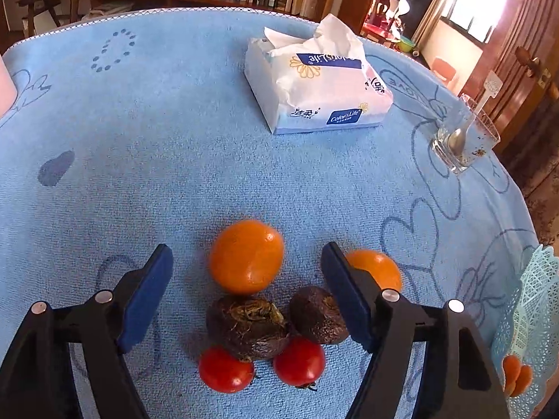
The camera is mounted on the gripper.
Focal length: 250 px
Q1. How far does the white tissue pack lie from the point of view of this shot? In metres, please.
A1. 0.175 meters.

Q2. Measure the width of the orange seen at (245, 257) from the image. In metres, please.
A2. 0.036 meters.

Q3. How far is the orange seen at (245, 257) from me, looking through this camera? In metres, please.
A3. 0.113 meters.

